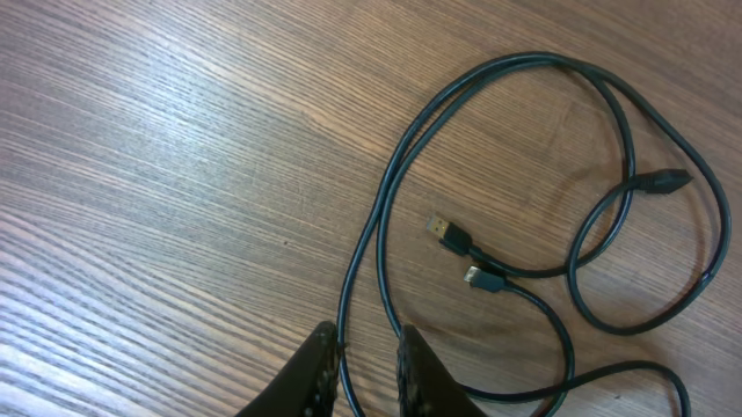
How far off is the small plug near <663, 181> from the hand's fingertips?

Around 0.269 m

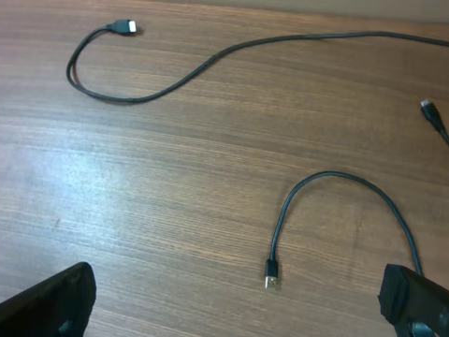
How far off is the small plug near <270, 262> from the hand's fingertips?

Around 0.270 m

